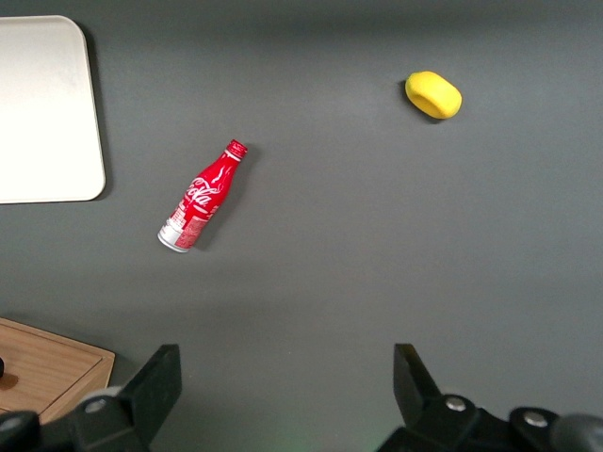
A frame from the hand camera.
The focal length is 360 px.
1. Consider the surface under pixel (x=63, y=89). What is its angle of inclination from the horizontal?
About 0 degrees
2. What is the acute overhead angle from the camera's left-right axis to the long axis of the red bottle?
About 54 degrees
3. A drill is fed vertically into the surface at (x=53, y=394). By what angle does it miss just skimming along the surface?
About 16 degrees
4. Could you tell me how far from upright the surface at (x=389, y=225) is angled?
About 90 degrees
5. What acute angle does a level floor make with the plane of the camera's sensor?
About 10 degrees
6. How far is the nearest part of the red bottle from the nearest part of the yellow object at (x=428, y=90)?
About 0.245 m
